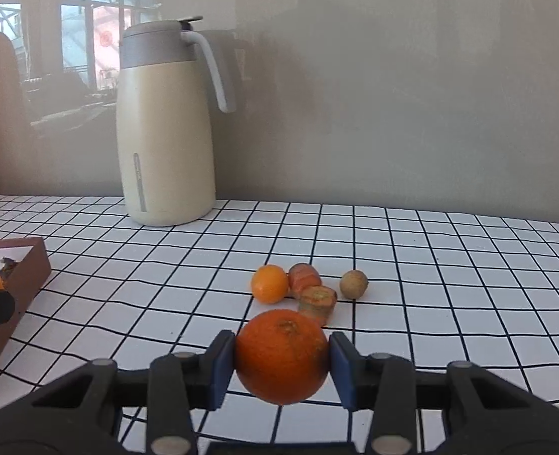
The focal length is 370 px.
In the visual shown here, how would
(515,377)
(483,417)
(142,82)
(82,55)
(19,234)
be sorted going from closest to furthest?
(483,417) → (515,377) → (142,82) → (19,234) → (82,55)

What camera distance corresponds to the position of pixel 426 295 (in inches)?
13.48

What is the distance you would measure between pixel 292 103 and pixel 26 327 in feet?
1.483

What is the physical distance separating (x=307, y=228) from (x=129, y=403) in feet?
1.352

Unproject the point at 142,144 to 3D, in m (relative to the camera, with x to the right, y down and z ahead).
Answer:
(-0.173, -0.107, 0.447)

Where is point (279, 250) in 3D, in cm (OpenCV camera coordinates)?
(0.0, 2.6, 43.2)

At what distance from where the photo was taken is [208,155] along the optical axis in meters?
0.501

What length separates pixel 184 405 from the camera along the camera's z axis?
68mm

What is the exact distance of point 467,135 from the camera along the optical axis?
0.502m

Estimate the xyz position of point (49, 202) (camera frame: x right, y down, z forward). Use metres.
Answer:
(-0.428, -0.052, 0.606)

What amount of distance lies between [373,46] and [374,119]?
0.110 metres

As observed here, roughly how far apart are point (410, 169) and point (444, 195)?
0.070 m

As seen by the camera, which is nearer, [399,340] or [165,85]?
[399,340]

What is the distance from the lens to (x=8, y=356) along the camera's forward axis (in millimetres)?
257

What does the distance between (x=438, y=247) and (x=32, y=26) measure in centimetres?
81.2

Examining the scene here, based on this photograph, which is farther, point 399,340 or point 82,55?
point 82,55

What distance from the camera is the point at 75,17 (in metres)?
0.528

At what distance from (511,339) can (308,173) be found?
0.383 metres

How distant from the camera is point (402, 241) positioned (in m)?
0.448

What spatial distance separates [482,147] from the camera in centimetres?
50.2

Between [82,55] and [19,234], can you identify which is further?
[82,55]

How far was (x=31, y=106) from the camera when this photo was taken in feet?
2.009

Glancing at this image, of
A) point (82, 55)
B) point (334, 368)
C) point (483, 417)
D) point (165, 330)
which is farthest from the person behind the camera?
point (82, 55)
